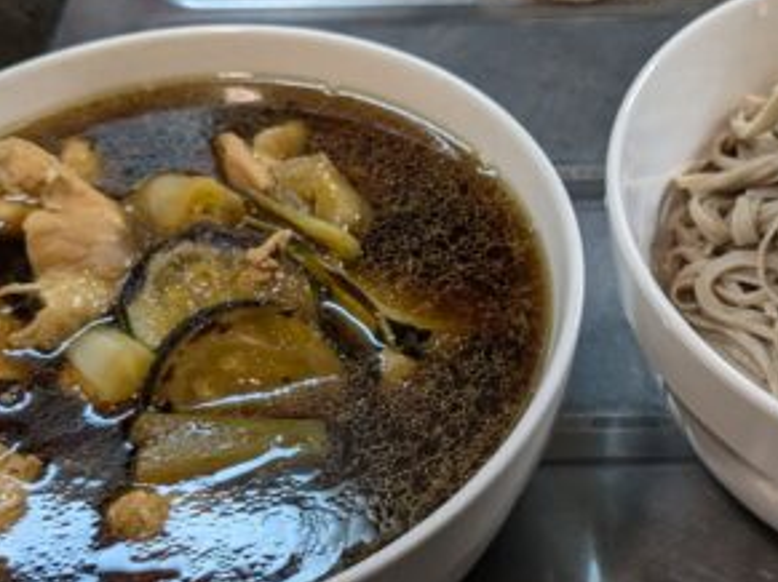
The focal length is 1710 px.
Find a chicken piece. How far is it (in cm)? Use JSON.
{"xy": [62, 241], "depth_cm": 44.1}
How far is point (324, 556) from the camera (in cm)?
38.0
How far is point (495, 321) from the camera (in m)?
0.431
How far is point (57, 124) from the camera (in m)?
0.481
